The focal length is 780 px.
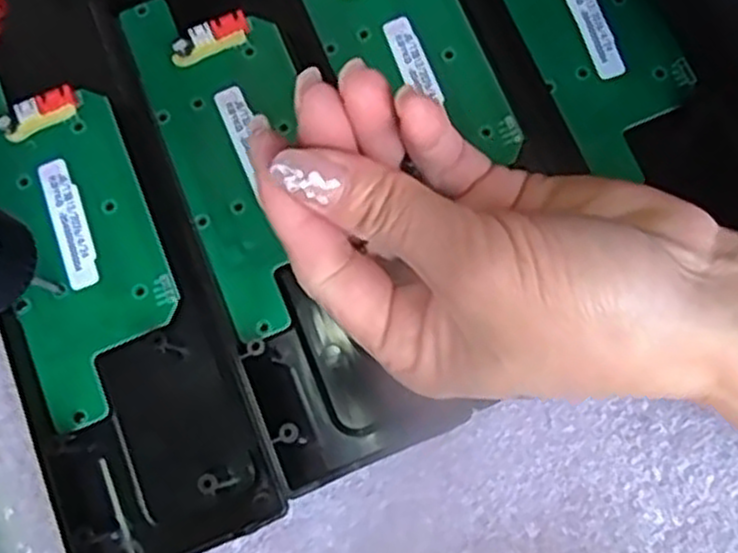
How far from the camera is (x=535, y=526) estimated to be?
0.269 meters

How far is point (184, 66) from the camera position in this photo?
29.8 centimetres

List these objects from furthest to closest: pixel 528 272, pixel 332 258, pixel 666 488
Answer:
pixel 666 488 > pixel 332 258 > pixel 528 272

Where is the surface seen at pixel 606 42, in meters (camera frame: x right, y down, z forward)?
(0.090, -0.089, 0.286)

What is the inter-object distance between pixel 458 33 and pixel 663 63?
3.05 inches

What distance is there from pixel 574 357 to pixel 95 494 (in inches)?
6.96

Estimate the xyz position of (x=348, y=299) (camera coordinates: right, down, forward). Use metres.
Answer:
(-0.005, 0.006, 0.207)

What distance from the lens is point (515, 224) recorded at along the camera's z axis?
18.4cm

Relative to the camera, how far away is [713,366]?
0.182 metres

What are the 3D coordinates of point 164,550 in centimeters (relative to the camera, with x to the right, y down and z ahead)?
(-6.8, 9.1, 26.9)

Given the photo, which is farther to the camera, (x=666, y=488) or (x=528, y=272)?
(x=666, y=488)

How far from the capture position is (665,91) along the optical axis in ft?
0.921

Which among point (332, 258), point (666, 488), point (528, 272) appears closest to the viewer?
point (528, 272)

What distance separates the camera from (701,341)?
0.180 m

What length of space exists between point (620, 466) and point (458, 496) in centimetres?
5.7

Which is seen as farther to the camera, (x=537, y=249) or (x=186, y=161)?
(x=186, y=161)

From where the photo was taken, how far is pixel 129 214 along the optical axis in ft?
0.942

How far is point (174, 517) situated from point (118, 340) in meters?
0.064

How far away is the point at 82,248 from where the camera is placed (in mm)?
286

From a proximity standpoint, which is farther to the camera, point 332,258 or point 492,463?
point 492,463

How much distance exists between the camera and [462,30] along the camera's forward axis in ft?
0.957

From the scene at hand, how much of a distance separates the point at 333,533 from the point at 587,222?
5.83 inches

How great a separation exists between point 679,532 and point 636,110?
0.491ft
